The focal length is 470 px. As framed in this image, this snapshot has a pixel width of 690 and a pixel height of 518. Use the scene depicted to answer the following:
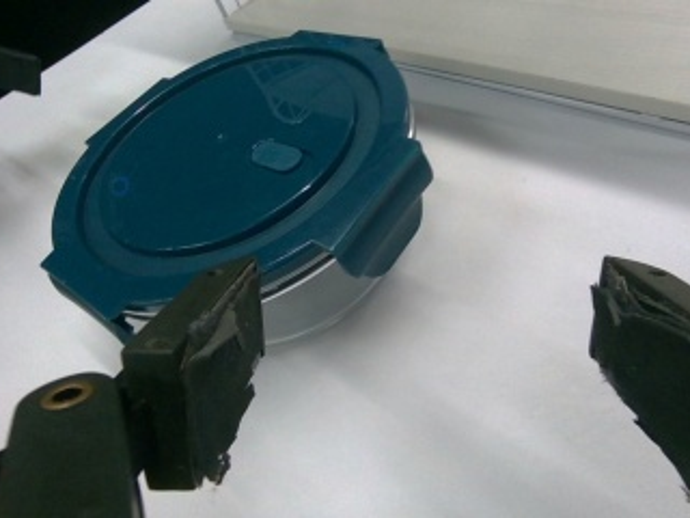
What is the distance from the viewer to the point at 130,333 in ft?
0.528

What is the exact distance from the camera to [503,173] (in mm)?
227

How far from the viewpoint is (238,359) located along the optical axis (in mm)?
86

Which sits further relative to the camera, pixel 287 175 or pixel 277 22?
pixel 277 22

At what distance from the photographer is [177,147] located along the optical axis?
196 mm

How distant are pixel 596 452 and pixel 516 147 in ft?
0.491

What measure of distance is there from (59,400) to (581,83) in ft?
0.814

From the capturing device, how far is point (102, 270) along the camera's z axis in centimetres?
17.0

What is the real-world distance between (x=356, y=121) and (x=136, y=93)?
290 mm

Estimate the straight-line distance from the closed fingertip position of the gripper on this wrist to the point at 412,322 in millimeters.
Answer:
87

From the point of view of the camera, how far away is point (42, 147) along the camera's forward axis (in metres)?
0.379

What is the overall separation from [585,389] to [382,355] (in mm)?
77

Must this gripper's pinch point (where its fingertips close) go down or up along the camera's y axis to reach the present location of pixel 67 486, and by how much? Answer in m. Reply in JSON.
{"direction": "down", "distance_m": 0.017}

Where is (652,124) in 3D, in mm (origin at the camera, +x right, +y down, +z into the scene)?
(148, -65, 212)

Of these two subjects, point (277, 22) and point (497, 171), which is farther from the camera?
point (277, 22)

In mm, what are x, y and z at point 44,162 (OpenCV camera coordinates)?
(-220, -71, 365)

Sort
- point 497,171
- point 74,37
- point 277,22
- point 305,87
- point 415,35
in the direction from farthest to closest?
point 74,37
point 277,22
point 415,35
point 497,171
point 305,87

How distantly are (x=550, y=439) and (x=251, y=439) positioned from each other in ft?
0.371

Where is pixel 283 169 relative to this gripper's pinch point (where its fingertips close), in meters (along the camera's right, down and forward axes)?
(-0.040, -0.037, 0.054)

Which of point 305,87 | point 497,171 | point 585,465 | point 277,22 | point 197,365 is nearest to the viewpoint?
point 197,365

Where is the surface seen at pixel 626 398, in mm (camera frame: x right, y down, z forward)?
(53, 26, 84)

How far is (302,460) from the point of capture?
178 mm

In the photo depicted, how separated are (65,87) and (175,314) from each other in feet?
1.458

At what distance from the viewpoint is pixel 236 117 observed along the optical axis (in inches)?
7.74

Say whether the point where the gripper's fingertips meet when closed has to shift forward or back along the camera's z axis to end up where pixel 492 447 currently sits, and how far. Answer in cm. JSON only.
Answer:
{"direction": "forward", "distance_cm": 4.7}

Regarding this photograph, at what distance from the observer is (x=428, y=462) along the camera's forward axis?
0.533ft

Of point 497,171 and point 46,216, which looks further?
point 46,216
